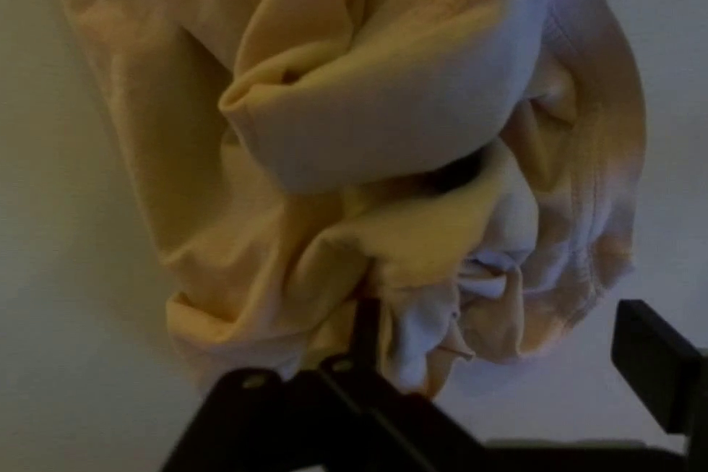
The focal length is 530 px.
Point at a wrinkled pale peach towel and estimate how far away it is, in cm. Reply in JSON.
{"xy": [301, 95], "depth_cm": 13.6}
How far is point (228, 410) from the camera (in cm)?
10.2
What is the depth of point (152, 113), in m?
0.194
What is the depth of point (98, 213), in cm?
24.5
